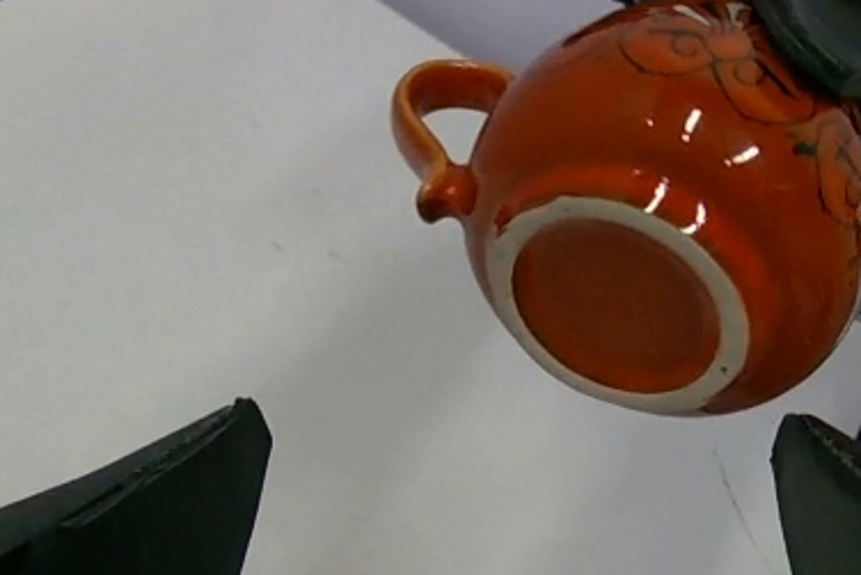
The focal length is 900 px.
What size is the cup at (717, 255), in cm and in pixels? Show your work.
Physical size ~ 7.6 cm
Edges: (530, 68), (823, 361)
Size in pixels = sqrt((823 - 530)**2 + (361 - 68)**2) = 414 px
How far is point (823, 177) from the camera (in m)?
0.147
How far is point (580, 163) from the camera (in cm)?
15.2
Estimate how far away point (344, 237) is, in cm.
62.1
